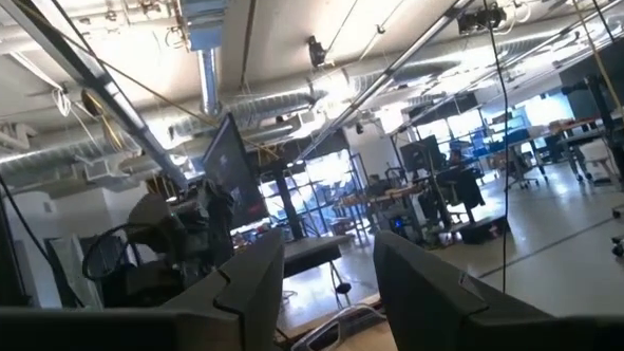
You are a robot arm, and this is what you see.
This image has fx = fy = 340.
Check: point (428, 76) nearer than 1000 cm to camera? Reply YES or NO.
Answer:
YES
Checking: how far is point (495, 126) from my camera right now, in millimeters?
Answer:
5299 mm
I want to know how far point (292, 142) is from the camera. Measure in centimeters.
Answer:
560.9 cm
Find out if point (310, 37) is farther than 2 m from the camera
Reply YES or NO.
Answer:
YES
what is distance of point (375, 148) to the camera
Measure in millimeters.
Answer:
5553 mm
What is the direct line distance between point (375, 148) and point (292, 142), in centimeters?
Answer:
133.2 cm
